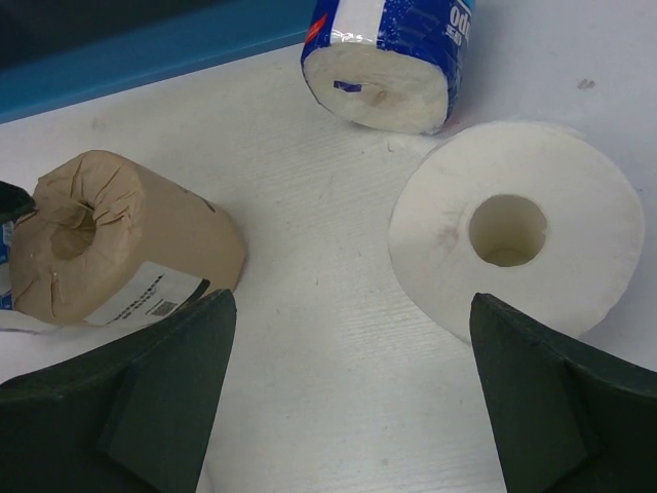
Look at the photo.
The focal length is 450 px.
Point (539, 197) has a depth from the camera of 197 millimeters.
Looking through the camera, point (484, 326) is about 131 millimeters away.
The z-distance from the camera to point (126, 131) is 454 millimeters.
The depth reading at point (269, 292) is 352 millimeters.
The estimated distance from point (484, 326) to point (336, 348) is 201 millimeters.
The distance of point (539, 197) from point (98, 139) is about 434 millimeters.
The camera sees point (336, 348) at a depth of 321 millimeters.
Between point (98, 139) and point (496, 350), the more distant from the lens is point (98, 139).
